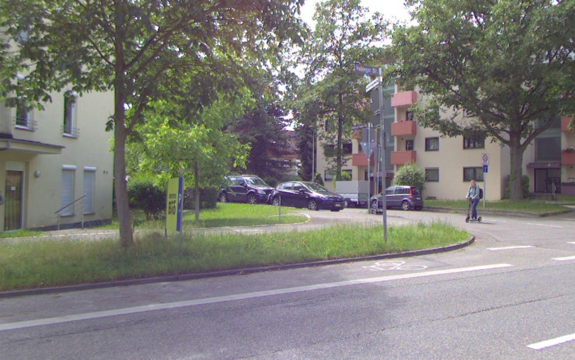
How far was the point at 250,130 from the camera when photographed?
47580 mm

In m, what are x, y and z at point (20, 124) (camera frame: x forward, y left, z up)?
(17.28, 9.86, 1.96)

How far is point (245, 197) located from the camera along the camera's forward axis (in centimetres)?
2630

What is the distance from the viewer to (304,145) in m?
59.7

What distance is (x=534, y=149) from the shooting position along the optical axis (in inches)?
1660

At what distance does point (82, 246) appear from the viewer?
28.4 ft

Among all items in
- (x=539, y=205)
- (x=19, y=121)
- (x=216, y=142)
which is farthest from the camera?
(x=539, y=205)

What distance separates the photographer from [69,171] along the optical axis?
20393 mm

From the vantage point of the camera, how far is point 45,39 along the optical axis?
804 centimetres

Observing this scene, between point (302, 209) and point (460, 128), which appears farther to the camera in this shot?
point (460, 128)

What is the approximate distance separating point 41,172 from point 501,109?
27.6 meters

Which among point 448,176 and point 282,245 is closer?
point 282,245

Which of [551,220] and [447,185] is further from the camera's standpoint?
[447,185]

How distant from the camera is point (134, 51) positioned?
883 centimetres

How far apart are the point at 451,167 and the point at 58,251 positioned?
37966 mm

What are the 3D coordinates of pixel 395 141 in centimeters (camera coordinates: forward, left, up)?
(4610, -1067, 366)

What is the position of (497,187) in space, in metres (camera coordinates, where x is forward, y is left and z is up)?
(38.45, -17.22, -0.62)

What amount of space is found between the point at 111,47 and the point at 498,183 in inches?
1429

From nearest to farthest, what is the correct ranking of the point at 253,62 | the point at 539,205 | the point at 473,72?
the point at 253,62 < the point at 539,205 < the point at 473,72

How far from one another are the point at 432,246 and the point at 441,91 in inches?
1124

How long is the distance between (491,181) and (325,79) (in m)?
16.5

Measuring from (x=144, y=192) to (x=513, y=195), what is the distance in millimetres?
23276

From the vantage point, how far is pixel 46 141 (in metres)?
16.6
